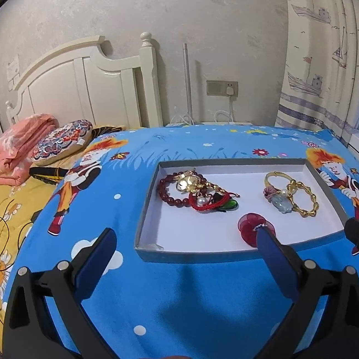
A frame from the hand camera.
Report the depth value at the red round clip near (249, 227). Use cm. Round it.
18 centimeters or so.
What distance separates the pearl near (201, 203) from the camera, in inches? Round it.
About 9 inches from the camera.
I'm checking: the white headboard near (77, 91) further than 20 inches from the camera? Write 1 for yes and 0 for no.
1
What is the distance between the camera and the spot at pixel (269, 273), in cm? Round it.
Depth: 15 centimeters.
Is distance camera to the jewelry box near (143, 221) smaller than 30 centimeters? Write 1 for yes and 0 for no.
1
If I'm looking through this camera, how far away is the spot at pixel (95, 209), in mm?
260 millimeters or so.
